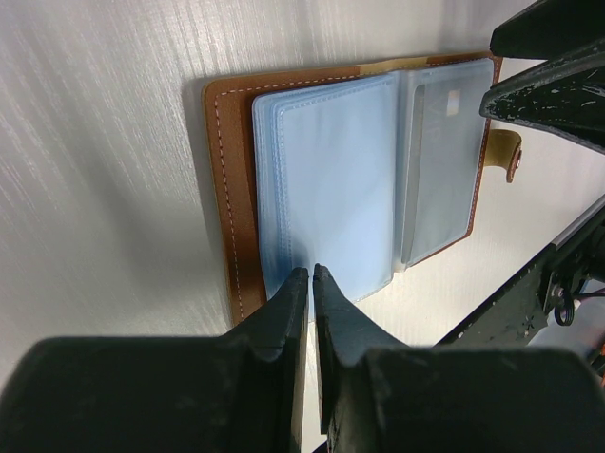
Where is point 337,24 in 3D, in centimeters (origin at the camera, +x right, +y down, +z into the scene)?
(1.2, -6.9, 12.5)

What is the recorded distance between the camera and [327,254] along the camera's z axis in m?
0.15

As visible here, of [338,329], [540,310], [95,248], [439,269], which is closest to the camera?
[338,329]

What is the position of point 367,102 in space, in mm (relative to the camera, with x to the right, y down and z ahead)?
(24, -45, 135)

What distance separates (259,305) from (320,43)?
97 mm

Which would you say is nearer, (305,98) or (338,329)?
(338,329)

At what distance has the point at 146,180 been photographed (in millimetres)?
107

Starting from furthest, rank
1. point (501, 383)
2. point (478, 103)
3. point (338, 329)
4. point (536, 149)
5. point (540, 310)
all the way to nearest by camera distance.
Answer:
point (540, 310)
point (536, 149)
point (478, 103)
point (338, 329)
point (501, 383)

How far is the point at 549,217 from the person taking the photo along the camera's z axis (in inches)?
12.47

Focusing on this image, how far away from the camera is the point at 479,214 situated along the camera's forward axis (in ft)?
0.77

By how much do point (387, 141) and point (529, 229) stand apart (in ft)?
0.71

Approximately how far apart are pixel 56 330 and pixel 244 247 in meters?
0.06

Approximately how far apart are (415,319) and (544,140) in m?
0.16

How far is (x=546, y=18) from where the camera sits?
0.494 feet

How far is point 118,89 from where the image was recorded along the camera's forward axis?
95mm

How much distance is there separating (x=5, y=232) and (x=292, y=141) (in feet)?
0.27

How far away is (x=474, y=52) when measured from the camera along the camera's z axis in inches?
6.77

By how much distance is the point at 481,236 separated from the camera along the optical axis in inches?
9.80

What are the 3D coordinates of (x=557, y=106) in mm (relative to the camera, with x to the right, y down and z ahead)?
(96, -45, 137)

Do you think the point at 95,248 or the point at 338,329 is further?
the point at 95,248

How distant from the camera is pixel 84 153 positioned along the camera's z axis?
95mm

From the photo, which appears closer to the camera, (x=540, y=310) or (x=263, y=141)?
(x=263, y=141)

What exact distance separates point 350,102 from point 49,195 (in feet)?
0.31
